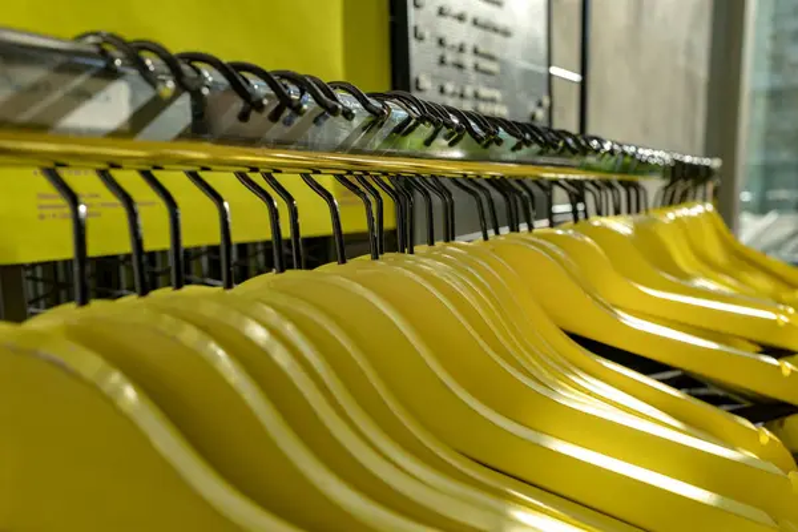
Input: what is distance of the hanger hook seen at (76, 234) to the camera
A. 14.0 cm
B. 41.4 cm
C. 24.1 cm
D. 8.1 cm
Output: B.
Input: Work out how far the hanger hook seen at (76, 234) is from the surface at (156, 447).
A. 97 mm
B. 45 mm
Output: A.
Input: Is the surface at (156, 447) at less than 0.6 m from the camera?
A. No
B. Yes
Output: B.
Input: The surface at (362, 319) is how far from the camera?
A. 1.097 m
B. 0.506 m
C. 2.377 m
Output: B.
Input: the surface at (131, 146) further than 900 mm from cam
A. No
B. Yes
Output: A.
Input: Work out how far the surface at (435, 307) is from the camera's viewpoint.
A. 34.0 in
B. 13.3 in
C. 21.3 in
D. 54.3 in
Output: C.
